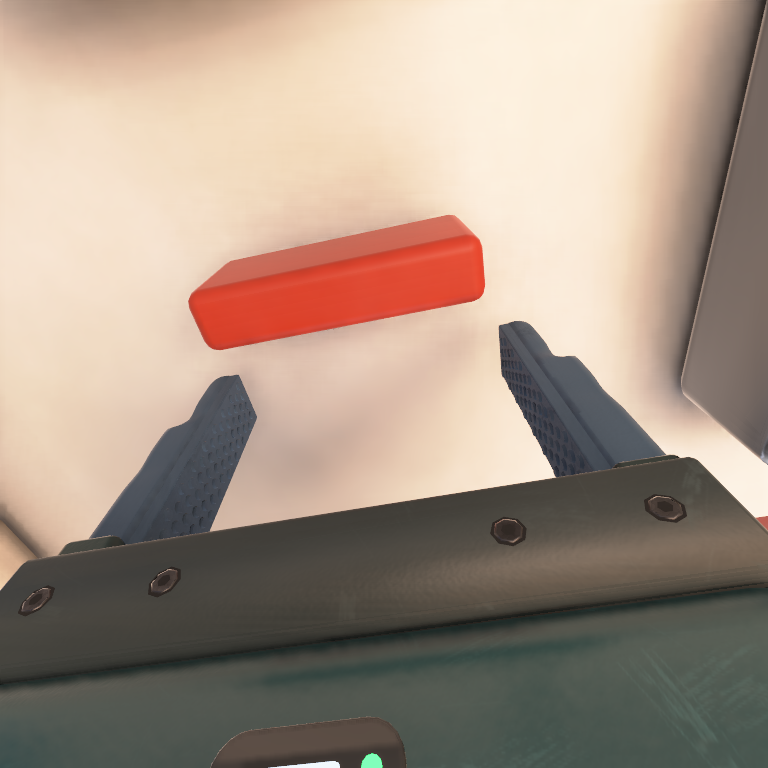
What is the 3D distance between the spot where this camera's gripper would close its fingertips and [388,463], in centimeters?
7.5

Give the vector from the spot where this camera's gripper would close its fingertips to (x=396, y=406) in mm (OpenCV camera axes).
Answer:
(11, 14, 42)

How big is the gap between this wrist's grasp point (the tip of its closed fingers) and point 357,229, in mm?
54

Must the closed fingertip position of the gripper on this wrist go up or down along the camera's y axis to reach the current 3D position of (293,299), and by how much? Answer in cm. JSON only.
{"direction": "up", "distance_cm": 1.8}

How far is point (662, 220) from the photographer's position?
15.5 centimetres

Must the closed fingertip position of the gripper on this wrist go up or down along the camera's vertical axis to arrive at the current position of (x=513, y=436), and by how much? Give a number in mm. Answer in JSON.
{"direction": "down", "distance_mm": 30}

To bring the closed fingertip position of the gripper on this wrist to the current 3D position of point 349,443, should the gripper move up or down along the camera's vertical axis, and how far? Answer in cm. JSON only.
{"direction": "down", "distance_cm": 3.3}

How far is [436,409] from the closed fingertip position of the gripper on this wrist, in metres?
0.055

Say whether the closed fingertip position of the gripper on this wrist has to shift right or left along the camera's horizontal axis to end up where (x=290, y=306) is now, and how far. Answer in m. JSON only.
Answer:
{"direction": "left", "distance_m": 0.020}

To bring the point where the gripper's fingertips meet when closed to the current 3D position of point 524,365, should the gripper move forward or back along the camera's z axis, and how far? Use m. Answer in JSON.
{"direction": "back", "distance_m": 0.034}

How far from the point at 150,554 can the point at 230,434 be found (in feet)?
0.235

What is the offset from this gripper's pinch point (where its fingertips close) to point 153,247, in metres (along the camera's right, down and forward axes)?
(-0.082, -0.047, 0.004)

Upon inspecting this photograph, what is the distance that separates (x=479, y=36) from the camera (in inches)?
4.99

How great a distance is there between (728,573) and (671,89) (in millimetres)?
155

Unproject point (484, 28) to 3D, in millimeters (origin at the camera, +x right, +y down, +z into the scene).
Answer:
(30, -107, 126)

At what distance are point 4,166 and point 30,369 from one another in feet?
0.270

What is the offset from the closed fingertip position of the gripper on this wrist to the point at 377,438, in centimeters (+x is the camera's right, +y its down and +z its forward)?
(0.2, 3.0, 5.2)

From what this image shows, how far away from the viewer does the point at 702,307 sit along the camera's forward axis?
0.543 feet

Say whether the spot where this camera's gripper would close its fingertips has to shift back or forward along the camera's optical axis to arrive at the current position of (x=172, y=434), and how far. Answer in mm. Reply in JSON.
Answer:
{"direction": "back", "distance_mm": 30}

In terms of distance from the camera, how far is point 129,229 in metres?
0.154
